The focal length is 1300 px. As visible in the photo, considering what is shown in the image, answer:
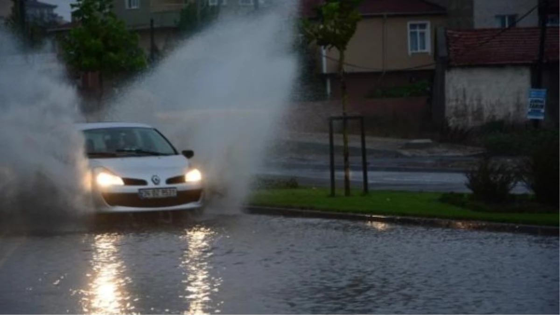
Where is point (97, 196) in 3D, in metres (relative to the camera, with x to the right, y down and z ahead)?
(-2.73, 0.58, 19.36)

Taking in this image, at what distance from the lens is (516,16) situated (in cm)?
5934

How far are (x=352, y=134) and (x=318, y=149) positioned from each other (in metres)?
4.79

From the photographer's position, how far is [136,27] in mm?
64062

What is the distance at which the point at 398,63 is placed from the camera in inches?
2375

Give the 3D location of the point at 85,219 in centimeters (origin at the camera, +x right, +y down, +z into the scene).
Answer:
(-300, 95, 1995)

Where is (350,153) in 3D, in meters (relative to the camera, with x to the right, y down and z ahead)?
(2.39, -0.13, 43.94)

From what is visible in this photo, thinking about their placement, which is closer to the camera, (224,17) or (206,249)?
(206,249)

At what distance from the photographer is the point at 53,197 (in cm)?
2009

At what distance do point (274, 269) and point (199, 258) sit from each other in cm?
133

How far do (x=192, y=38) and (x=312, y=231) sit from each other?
20534mm

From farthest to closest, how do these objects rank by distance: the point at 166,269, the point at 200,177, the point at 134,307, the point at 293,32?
the point at 293,32 → the point at 200,177 → the point at 166,269 → the point at 134,307

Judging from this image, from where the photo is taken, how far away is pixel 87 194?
19.6 m

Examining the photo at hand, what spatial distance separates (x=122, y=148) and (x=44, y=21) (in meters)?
57.7

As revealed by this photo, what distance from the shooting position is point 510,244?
1619cm

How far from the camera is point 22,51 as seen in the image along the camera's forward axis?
94.5ft

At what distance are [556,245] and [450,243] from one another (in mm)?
1321

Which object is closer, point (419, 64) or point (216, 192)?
point (216, 192)

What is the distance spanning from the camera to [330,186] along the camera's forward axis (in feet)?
86.6

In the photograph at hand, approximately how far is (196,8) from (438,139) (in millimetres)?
15203

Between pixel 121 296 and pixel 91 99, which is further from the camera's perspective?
pixel 91 99

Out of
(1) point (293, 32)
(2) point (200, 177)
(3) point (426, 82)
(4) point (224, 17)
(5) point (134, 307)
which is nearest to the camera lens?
(5) point (134, 307)

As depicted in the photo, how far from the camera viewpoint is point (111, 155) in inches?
800
